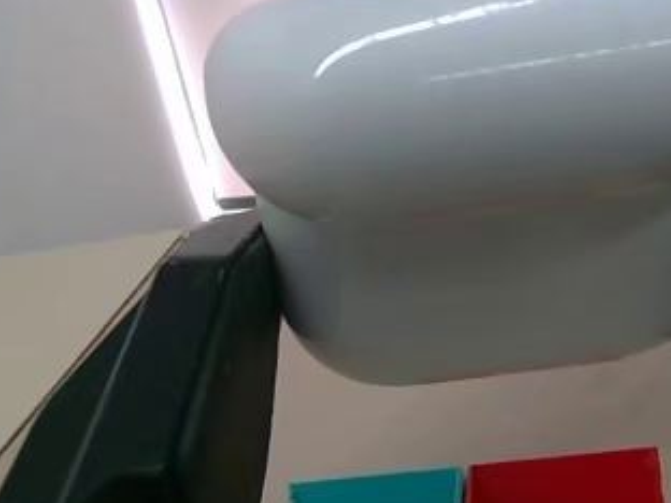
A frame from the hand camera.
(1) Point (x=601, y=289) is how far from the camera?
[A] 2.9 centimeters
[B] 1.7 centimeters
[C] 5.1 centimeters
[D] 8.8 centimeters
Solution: [D] 8.8 centimeters
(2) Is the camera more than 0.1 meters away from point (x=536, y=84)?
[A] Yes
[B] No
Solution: [B] No
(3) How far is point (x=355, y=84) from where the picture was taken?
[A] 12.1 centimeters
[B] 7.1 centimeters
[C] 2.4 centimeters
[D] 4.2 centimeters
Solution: [B] 7.1 centimeters
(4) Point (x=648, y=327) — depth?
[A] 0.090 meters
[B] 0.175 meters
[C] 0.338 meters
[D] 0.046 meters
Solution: [A] 0.090 meters
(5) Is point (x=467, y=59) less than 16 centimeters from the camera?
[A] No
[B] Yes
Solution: [B] Yes
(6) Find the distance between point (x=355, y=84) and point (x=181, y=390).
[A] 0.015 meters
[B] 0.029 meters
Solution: [B] 0.029 meters
